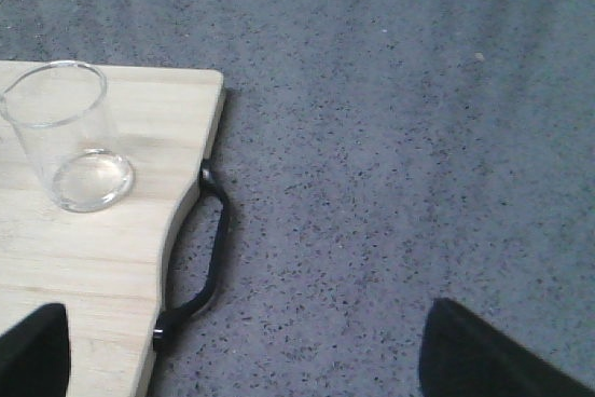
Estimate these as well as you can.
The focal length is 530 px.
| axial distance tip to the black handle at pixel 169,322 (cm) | 9.6 |
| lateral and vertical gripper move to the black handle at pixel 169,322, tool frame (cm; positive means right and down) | (-3.6, 6.0) |
